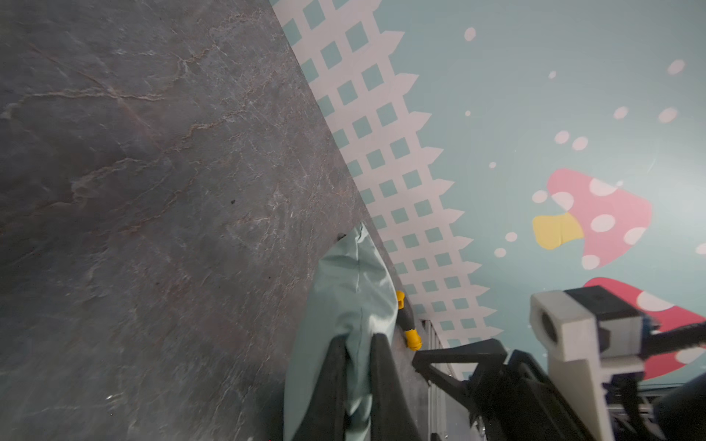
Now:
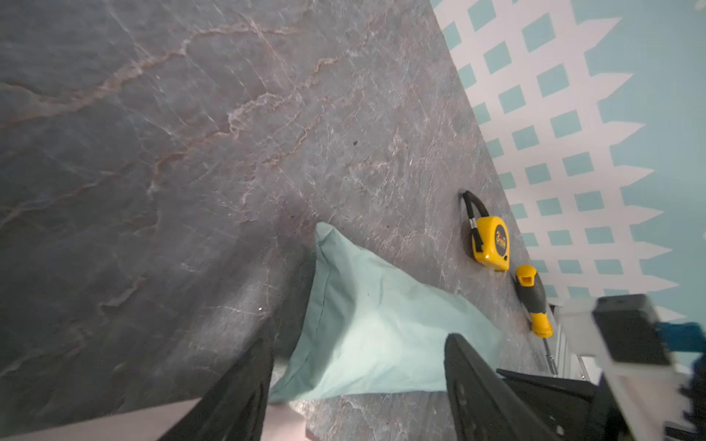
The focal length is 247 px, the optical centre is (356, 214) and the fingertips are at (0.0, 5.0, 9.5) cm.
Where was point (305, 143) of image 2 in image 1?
[175, 206]
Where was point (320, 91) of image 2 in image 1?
[193, 155]
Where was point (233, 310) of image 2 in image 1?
[68, 408]
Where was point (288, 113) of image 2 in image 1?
[153, 177]
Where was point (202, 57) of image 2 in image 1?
[37, 121]
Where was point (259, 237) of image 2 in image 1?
[111, 313]
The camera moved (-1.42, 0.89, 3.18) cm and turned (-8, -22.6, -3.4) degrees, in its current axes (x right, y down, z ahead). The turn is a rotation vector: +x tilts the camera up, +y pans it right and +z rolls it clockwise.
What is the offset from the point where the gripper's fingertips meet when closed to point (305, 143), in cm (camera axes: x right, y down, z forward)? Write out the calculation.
In image 1: (175, 206)
Lens distortion: small, but non-square pixels can throw off triangulation
Estimated depth ≈ 16.7 cm
Right of the camera ≈ -3.4 cm
Down from the camera ≈ -4.5 cm
From the fingertips = (right, down, depth) - fingertips = (-3.4, -4.5, 16.7) - (0.0, 5.0, 9.5) = (-3.4, -9.5, 7.2) cm
Between the fingers? no
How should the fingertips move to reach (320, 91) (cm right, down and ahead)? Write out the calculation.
In image 1: (193, 155)
Lens distortion: small, but non-square pixels can throw off triangulation
Estimated depth ≈ 18.3 cm
Right of the camera ≈ -2.7 cm
Down from the camera ≈ -8.5 cm
From the fingertips = (right, down, depth) - fingertips = (-2.7, -8.5, 18.3) - (0.0, 5.0, 9.5) = (-2.7, -13.5, 8.8) cm
Between the fingers? no
